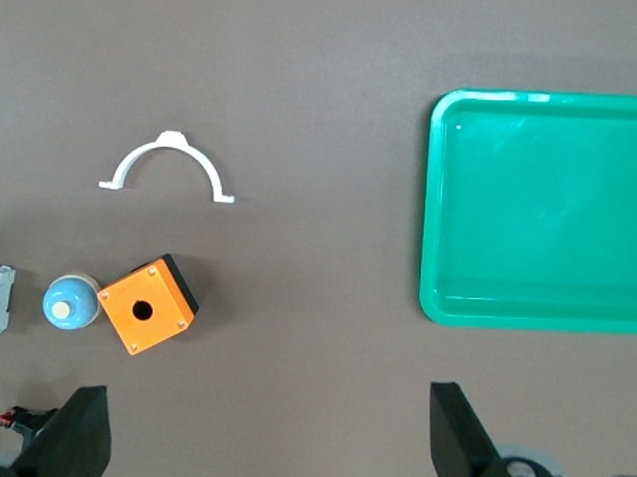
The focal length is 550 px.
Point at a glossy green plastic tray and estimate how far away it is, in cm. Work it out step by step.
Pixel: (576, 208)
Endpoints: (572, 329), (583, 95)
Size in the image = √((583 - 572)² + (329 - 95)²) = 234 px
True size ≈ 26.0 cm
Depth = focal length · true size / size in the image = 550 · 26.0 / 234 = 61.1 cm
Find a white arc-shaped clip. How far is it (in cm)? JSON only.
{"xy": [168, 140], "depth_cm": 60.7}
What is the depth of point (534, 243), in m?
0.625
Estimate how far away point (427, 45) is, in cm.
60.4
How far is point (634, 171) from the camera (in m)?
0.613
